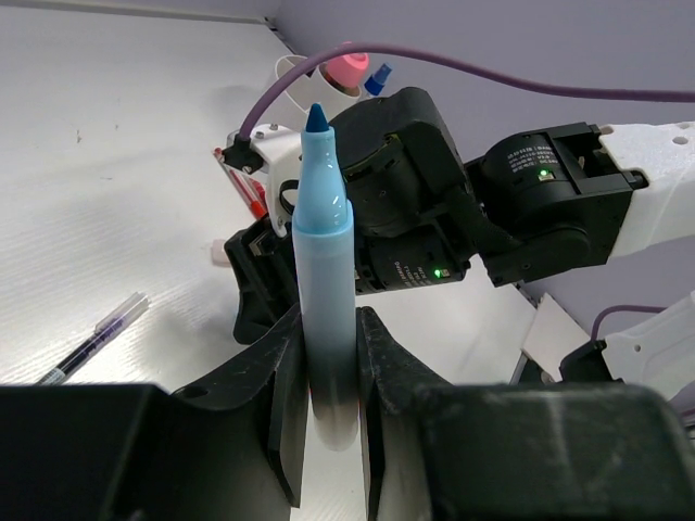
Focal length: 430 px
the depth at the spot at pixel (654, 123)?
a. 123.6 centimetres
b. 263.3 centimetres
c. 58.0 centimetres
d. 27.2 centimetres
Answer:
c.
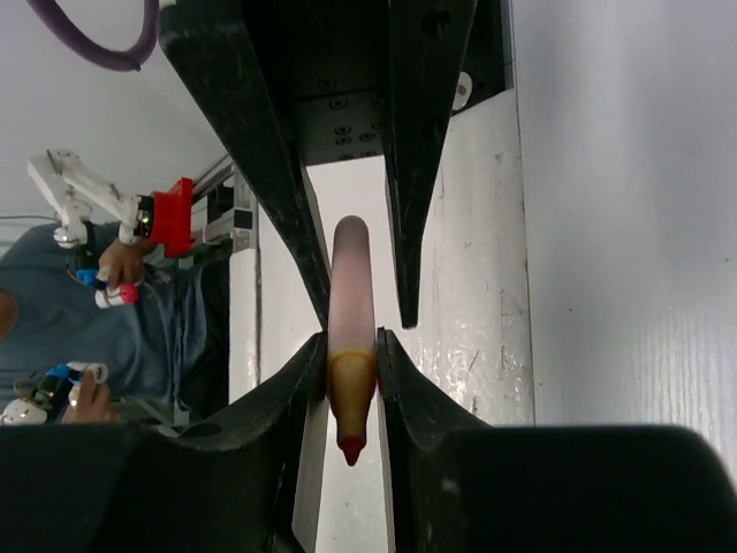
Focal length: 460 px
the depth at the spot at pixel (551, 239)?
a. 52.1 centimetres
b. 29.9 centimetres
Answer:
b.
